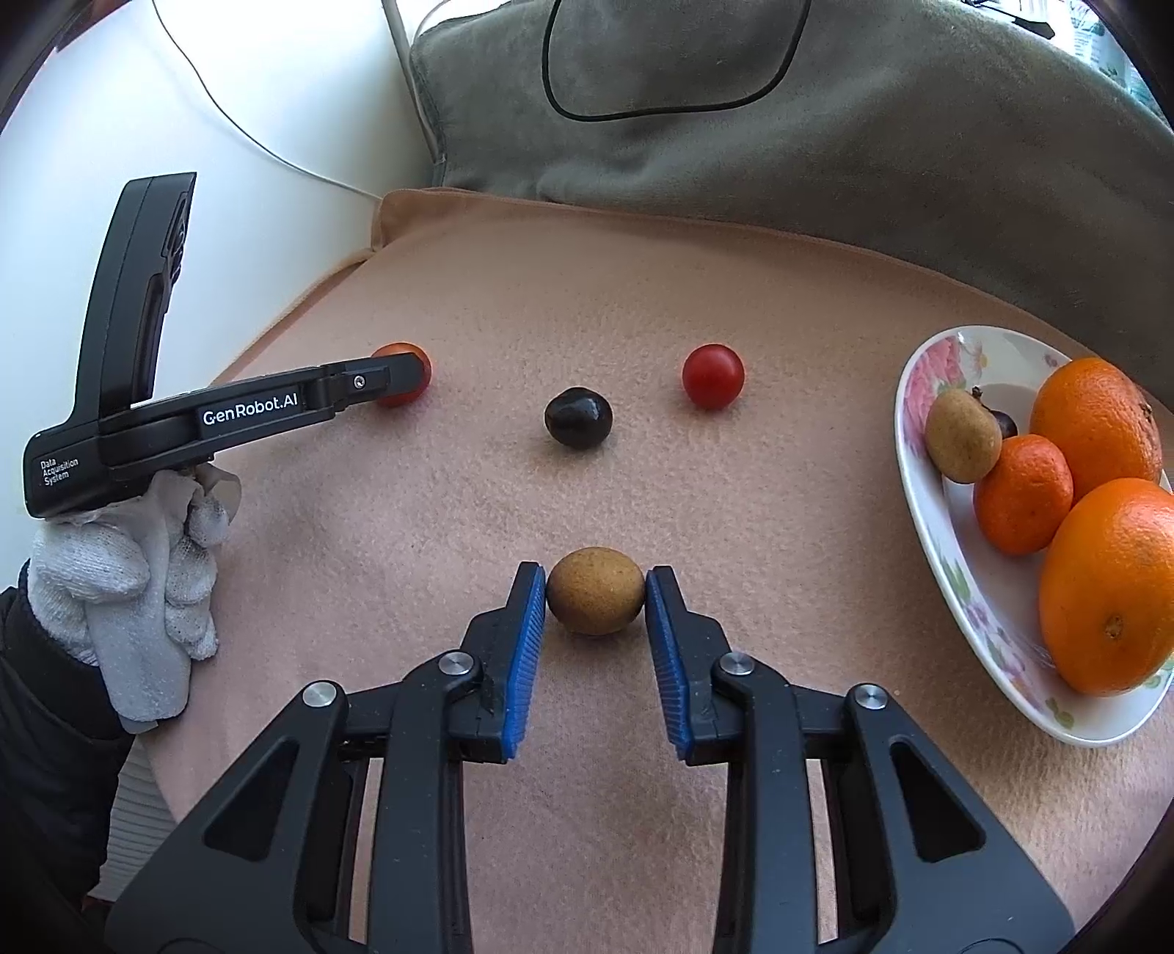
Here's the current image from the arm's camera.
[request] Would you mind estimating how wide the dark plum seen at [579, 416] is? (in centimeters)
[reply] 2.4 cm
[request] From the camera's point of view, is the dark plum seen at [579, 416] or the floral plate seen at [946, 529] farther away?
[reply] That would be the dark plum.
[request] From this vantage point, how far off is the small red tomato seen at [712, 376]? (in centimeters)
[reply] I'd say 16.8 cm.
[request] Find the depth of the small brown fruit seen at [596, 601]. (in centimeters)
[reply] Maybe 11.2 cm.
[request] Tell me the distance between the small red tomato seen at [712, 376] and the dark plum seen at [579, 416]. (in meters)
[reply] Approximately 0.053 m.
